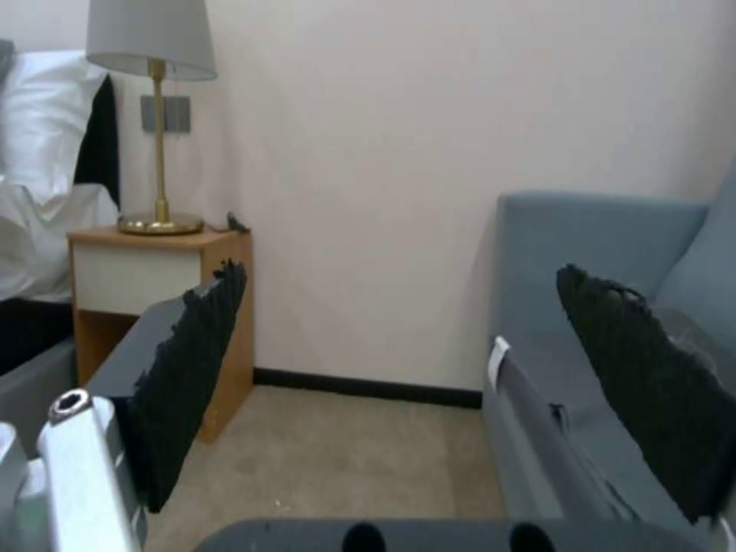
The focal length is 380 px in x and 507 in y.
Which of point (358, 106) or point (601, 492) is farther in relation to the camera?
point (358, 106)

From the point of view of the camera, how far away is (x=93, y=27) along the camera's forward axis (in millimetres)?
960

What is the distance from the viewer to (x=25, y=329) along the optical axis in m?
0.948

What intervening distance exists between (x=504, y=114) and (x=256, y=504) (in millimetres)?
1091

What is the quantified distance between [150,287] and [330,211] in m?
0.565

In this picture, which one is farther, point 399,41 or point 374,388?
point 374,388

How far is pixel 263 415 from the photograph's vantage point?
1.201 m

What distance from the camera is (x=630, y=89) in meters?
1.117

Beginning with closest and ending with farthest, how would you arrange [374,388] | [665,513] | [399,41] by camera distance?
[665,513]
[399,41]
[374,388]

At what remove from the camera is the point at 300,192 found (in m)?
1.278

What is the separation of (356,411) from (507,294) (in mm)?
566

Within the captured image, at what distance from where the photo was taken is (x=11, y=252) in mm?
832

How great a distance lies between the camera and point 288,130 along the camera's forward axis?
1.254 metres

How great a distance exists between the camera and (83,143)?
120.3cm

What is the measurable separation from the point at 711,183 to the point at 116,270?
174.3 centimetres

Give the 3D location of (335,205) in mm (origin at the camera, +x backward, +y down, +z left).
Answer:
(-1271, -182, 112)

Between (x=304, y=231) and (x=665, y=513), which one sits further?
(x=304, y=231)

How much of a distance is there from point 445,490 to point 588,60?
103.0cm

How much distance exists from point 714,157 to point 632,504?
1.102 m

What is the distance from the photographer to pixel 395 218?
125.4cm

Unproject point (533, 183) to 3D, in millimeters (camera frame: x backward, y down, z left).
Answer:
(-1189, -223, -529)

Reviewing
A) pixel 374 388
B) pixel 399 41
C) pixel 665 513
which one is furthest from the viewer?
pixel 374 388

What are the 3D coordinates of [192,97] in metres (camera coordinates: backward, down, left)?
(-1.276, -0.461, 0.606)
